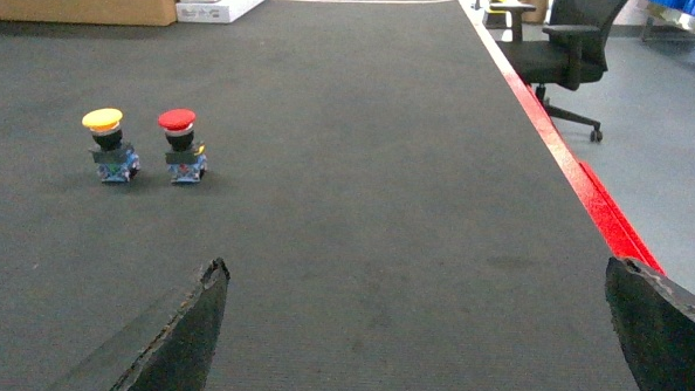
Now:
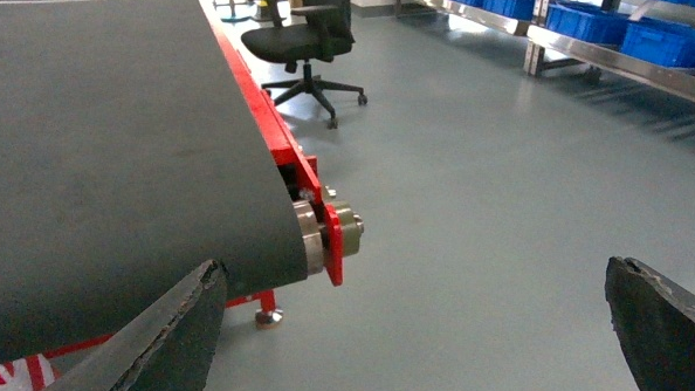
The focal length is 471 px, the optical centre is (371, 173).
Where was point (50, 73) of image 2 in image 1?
[327, 89]
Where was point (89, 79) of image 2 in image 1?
[366, 104]
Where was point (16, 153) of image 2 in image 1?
[301, 206]
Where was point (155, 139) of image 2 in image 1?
[458, 222]
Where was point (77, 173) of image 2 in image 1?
[372, 262]
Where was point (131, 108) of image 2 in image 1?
[419, 158]
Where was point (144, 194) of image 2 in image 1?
[465, 334]
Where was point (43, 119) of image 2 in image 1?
[325, 157]
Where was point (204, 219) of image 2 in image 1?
out of view
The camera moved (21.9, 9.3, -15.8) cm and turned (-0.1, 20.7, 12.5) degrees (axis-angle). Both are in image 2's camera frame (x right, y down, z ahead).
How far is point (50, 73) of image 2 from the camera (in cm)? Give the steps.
In image 1: (327, 89)
Lens distortion: small
Corrected for the turn = (327, 89) rotated by (0.1, -20.7, -12.5) degrees = (122, 111)
Disparity in x = 122 - 50 = 72 px
Pixels from centre = 122 - 371 = -249 px
Depth = (focal length * move right - pixels from centre * move ahead) / disparity = (471 * 21.9 - (-249) * (-15.8)) / 72 = (10314.9 - 3934.2) / 72 = 6380.7 / 72 = 88.6 cm
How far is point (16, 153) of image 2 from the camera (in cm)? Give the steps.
In image 1: (301, 206)
Lens distortion: small
Corrected for the turn = (301, 206) rotated by (0.1, -20.7, -12.5) degrees = (120, 246)
Disparity in x = 120 - 16 = 104 px
Pixels from centre = 120 - 371 = -251 px
Depth = (focal length * move right - pixels from centre * move ahead) / disparity = (471 * 21.9 - (-251) * (-15.8)) / 104 = (10314.9 - 3965.8) / 104 = 6349.1 / 104 = 61.0 cm
